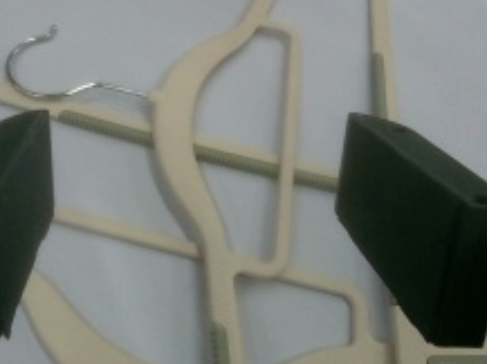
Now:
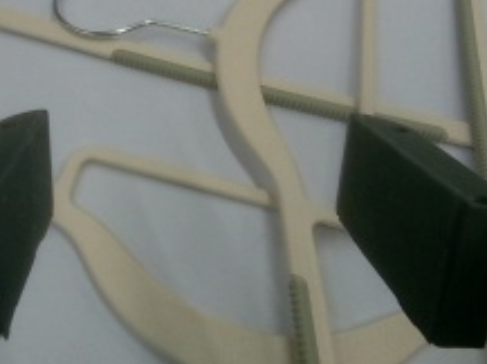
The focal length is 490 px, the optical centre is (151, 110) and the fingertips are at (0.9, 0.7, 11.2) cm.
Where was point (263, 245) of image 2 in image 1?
[190, 294]
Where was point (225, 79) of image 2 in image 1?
[161, 138]
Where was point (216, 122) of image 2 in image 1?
[152, 178]
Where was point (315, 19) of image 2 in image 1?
[246, 80]
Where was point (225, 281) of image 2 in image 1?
[154, 329]
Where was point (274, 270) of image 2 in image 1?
[199, 317]
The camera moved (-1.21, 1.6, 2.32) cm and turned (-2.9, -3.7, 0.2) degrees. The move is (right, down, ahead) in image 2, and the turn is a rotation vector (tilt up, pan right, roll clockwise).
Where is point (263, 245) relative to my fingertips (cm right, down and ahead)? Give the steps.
Match in image 1: (190, 294)
Lens distortion: small
With the camera's turn undone = (190, 294) rotated by (2.9, 3.7, -0.2) degrees = (222, 267)
Disparity in x = 222 - 263 = -41 px
Pixels from centre = 222 - 151 = 71 px
Depth = (focal length * move right - pixels from centre * move ahead) / disparity = (490 * (-1.21) - 71 * 2.32) / (-41) = (-592.9 - 164.72) / (-41) = -757.62 / (-41) = 18.5 cm
Right of the camera = (x - centre x) * depth / focal length = (263 - 151) * 18.5 / 490 = 4.2 cm
Down from the camera = (y - centre y) * depth / focal length = (245 - 110) * 18.5 / 490 = 5.1 cm
Offset = (right, down, depth) - fingertips = (4.2, 5.1, 18.5) - (0.9, 0.7, 11.2) = (3.3, 4.4, 7.3) cm
Would the fingertips close on that exact spot? no
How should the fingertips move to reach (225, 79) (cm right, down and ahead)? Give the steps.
Match in image 1: (161, 138)
Lens distortion: small
With the camera's turn undone = (161, 138) rotated by (2.9, 3.7, -0.2) degrees = (193, 113)
Disparity in y = 113 - 79 = 34 px
Pixels from centre = 113 - 110 = 3 px
Depth = (focal length * move down - pixels from centre * move ahead) / disparity = (490 * 1.6 - 3 * 2.32) / 34 = (784 - 6.96) / 34 = 777.04 / 34 = 22.9 cm
Right of the camera = (x - centre x) * depth / focal length = (225 - 151) * 22.9 / 490 = 3.5 cm
Down from the camera = (y - centre y) * depth / focal length = (79 - 110) * 22.9 / 490 = -1.4 cm
Offset = (right, down, depth) - fingertips = (3.5, -1.4, 22.9) - (0.9, 0.7, 11.2) = (2.6, -2.1, 11.7) cm
Would the fingertips close on that exact spot? no
